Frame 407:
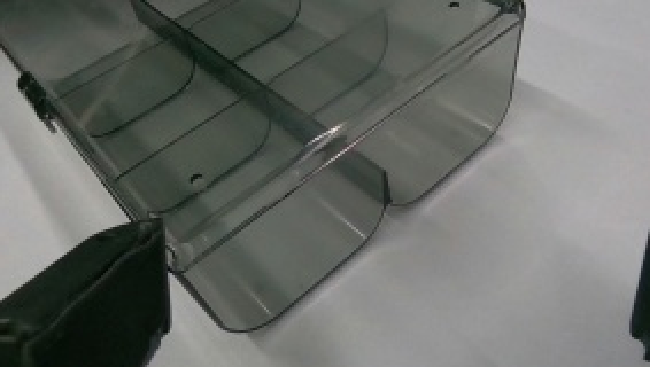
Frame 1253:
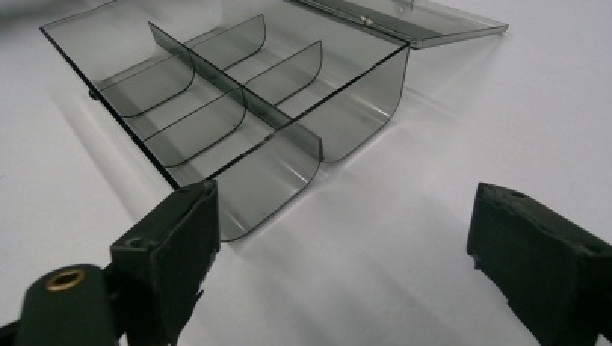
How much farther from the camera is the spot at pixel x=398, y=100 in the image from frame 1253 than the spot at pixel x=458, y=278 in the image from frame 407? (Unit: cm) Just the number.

3.2

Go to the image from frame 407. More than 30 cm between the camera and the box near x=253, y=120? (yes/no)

No

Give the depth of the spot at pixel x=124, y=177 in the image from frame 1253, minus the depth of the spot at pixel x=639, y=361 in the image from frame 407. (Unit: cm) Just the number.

5.9

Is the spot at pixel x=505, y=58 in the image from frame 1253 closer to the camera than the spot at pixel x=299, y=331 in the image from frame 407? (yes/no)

No

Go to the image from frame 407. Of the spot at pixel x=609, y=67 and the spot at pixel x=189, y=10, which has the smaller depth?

spot at pixel x=609, y=67

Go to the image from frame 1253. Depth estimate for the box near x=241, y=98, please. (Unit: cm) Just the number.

18.6

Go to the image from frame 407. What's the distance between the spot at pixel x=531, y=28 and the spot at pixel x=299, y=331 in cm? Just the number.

16.5

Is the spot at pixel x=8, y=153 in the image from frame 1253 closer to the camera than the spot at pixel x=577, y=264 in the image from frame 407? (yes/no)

No

